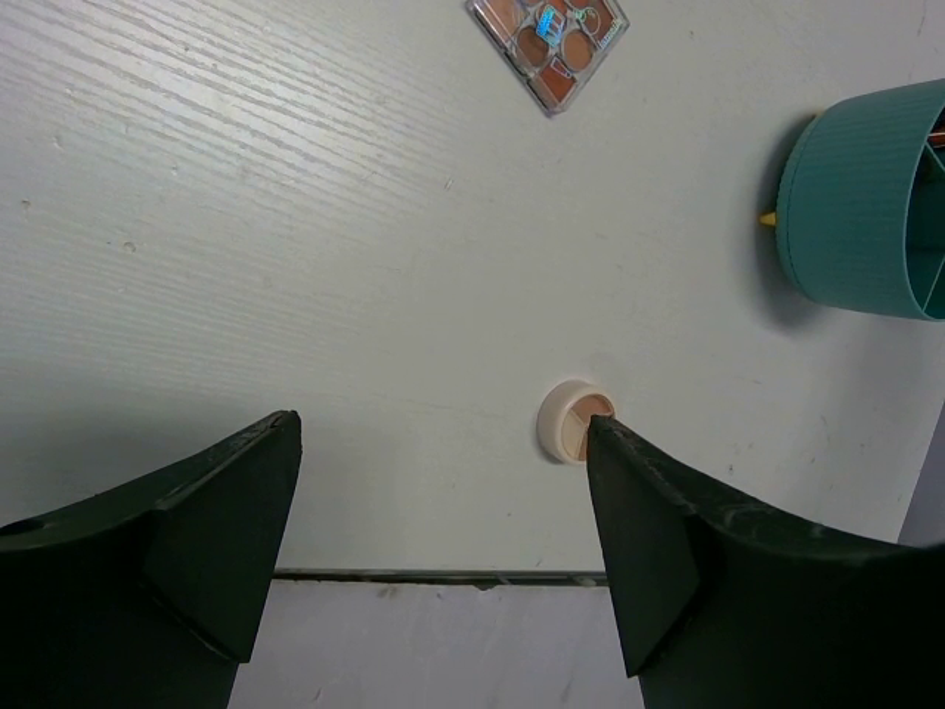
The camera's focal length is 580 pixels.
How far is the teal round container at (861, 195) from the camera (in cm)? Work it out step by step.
True size ≈ 13.5 cm
Edges: (860, 98), (860, 310)
Apparent size = 310 - 98 = 212 px
Depth = focal length * true size / apparent size = 580 * 13.5 / 212 = 36.9 cm
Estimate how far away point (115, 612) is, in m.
0.072
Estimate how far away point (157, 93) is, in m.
0.218
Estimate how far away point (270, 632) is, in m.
0.281
